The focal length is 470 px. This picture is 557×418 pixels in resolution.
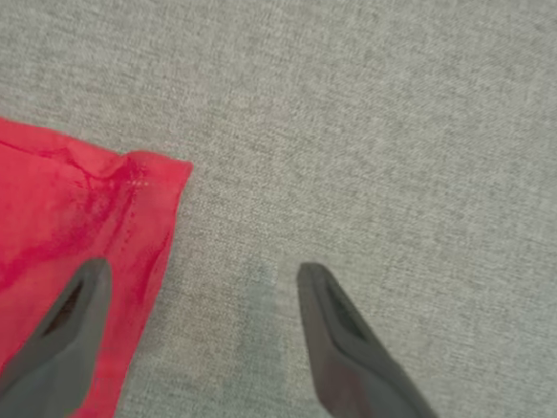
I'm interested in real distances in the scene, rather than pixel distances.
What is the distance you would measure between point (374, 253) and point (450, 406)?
5.6 centimetres

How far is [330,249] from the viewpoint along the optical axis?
0.151 m

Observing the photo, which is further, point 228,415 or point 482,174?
point 482,174

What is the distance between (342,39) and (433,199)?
5.7 cm

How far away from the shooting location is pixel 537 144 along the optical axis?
0.568 ft

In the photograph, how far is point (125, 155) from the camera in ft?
0.433

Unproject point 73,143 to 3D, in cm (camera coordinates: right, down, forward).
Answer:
(-5.8, -1.9, 12.7)

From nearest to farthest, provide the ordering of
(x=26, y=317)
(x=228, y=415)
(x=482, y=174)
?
(x=26, y=317), (x=228, y=415), (x=482, y=174)

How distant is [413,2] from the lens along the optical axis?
6.36 inches

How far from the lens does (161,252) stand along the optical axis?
13.4 cm

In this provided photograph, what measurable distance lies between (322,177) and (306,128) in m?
0.016

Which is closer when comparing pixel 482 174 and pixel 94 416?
pixel 94 416

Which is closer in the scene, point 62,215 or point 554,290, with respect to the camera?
point 62,215

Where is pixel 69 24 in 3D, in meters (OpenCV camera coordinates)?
(-0.060, -0.054, 0.129)

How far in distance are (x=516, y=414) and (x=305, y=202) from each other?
0.335 ft

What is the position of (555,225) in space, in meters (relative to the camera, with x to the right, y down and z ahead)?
(0.090, 0.006, 0.175)

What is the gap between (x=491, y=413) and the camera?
167mm

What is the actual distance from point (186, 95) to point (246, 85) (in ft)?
0.060

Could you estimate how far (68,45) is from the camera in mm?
129

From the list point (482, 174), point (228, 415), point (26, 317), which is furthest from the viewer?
point (482, 174)

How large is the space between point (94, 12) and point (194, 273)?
0.268 feet

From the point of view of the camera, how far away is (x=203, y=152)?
14.0 centimetres

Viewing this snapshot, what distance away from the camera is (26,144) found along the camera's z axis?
12.3cm
